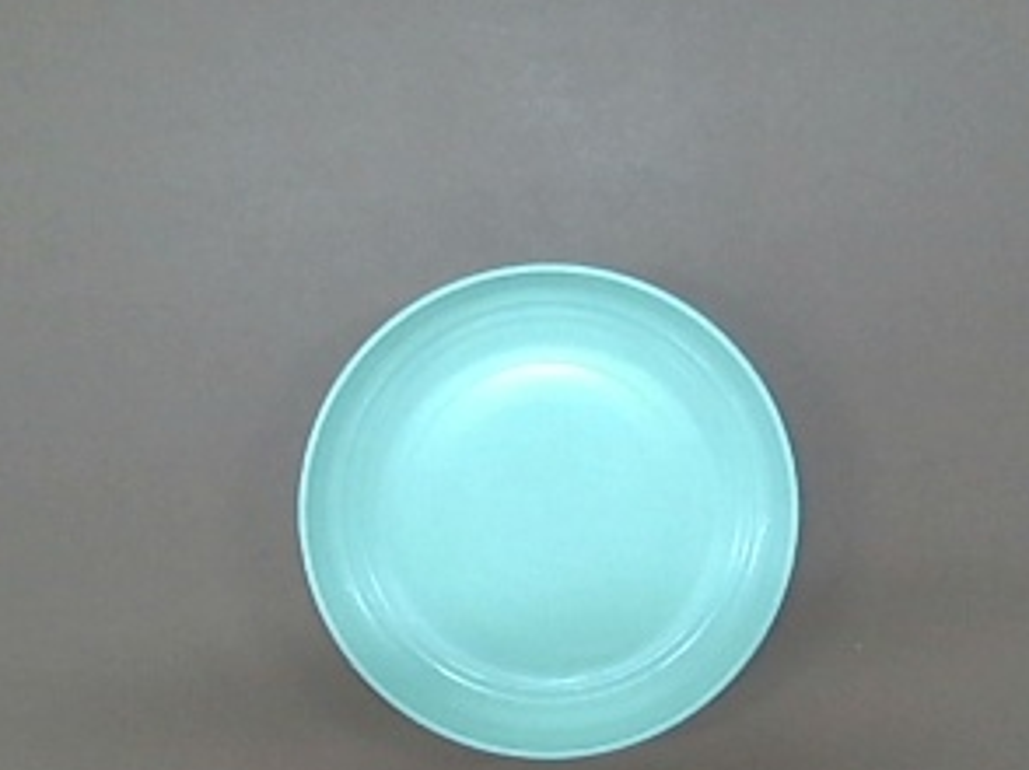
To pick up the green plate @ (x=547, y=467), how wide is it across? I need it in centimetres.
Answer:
19.6 centimetres
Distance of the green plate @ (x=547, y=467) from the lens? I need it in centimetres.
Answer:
55.2 centimetres
